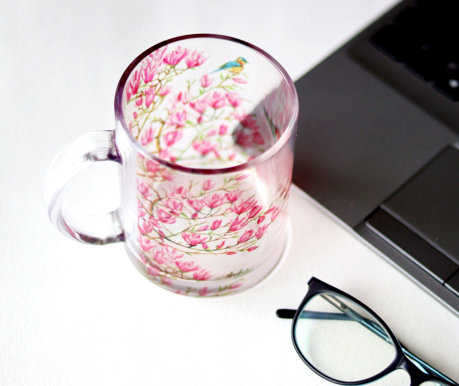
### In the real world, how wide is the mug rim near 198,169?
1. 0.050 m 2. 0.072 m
2

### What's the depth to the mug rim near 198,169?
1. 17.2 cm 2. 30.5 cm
2

